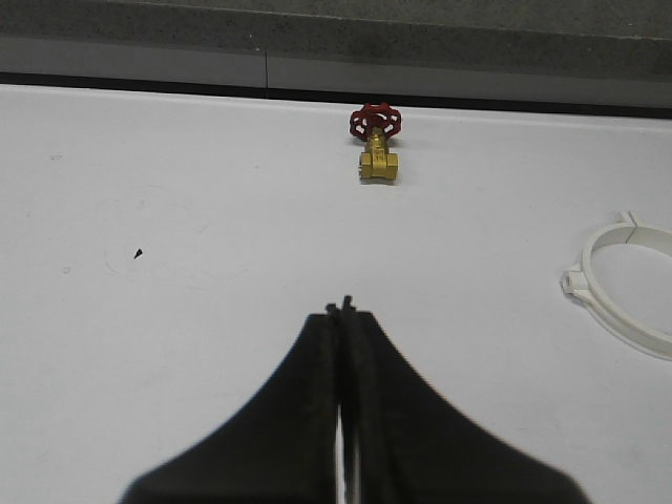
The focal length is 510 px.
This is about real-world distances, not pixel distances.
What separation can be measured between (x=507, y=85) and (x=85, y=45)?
0.449 metres

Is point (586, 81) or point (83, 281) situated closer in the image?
point (83, 281)

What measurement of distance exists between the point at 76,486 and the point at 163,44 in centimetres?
41.1

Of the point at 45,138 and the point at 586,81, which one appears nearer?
the point at 45,138

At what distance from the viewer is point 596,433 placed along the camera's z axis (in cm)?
33.4

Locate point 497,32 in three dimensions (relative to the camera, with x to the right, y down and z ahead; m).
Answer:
(0.160, -0.196, 0.517)

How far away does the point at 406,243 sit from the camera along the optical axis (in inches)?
17.34

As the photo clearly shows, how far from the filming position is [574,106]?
59.7 cm

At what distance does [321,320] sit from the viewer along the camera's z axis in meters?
0.121

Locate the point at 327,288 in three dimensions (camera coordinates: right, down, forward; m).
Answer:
(-0.008, 0.046, 0.401)

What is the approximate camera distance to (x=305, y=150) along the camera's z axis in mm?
519

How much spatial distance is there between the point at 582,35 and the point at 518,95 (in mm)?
86

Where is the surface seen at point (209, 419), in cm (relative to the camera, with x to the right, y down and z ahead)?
(-8.0, 11.9, 32.4)

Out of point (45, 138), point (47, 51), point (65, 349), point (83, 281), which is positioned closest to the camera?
point (65, 349)

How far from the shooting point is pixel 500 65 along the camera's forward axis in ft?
1.802

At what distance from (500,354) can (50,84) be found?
1.748ft

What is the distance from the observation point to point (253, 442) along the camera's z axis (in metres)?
0.069

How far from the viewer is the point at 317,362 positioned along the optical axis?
0.325 feet

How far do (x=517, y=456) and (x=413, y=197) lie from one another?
422 millimetres

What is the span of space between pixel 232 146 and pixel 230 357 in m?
0.236

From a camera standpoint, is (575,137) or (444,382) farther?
(575,137)

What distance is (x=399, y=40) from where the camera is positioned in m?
0.524

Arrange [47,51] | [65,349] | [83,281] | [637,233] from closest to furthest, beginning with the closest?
[65,349]
[83,281]
[637,233]
[47,51]
